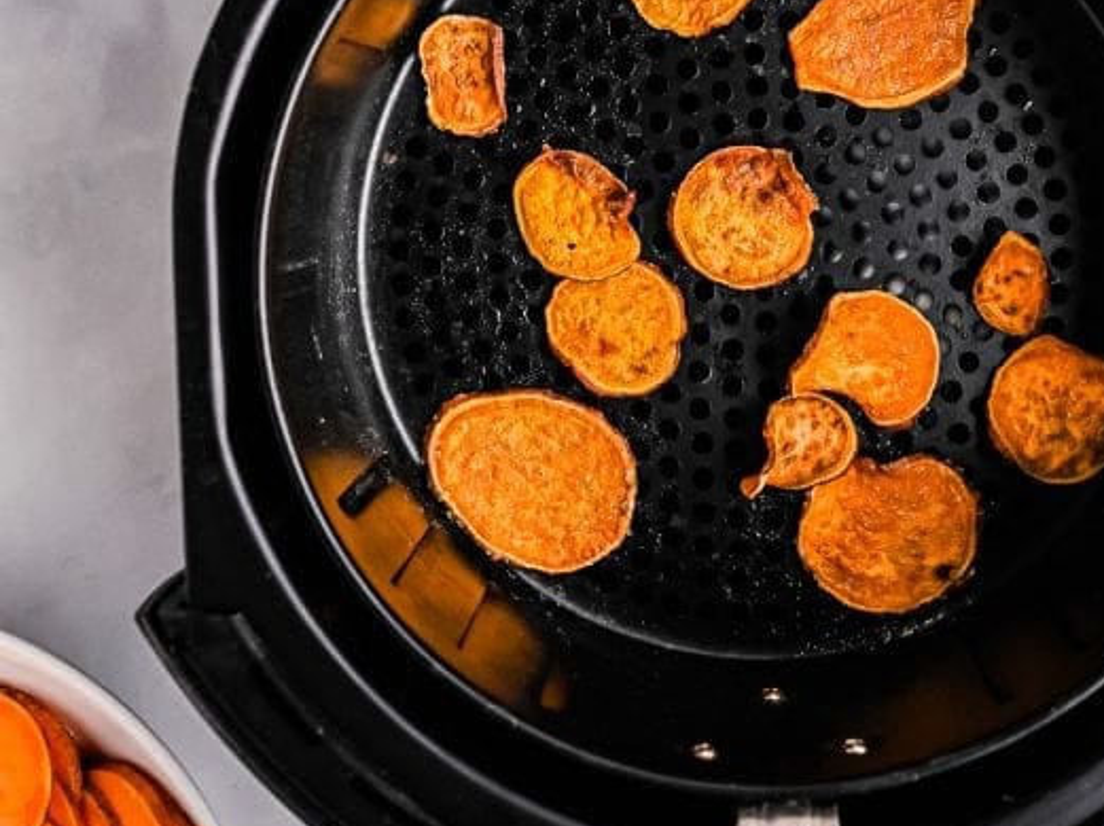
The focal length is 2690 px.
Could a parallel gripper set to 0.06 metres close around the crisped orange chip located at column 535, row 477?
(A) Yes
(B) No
A
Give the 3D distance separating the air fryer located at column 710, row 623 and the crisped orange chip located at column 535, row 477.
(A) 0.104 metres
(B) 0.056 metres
B
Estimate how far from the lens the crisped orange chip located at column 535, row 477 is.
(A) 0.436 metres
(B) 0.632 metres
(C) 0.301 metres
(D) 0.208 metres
B
